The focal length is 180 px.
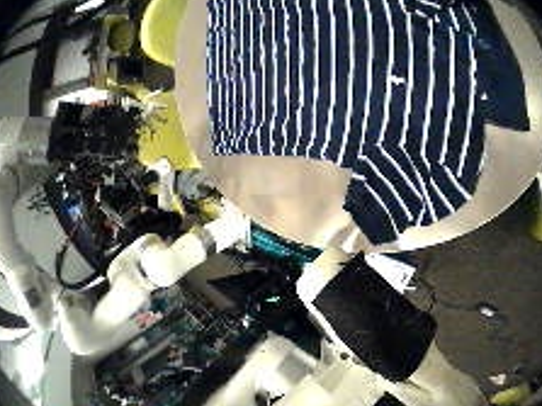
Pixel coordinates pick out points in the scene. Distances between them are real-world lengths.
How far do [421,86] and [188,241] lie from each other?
1.894ft

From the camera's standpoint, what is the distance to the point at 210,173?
21.08 inches

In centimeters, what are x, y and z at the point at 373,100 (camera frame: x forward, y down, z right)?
(22.2, -14.8, 14.0)

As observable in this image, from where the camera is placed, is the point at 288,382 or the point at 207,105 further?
the point at 207,105

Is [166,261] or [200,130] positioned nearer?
[166,261]

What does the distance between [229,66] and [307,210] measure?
1.180ft

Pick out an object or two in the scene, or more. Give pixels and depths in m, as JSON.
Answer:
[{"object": "round table", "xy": [261, 205], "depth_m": 0.436}]

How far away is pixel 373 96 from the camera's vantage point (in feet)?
0.72

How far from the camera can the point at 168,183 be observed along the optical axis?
1633mm

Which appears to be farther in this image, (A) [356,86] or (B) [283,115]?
(B) [283,115]

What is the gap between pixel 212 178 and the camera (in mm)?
535

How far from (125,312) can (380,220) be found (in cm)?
55.5

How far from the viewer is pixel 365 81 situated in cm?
21.9

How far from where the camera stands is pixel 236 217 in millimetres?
587

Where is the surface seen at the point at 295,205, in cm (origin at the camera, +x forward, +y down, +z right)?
(37.3, 0.4, 4.9)

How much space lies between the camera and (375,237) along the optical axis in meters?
0.25

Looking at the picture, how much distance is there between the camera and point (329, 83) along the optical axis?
0.835 feet

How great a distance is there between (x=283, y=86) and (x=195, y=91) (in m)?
0.30
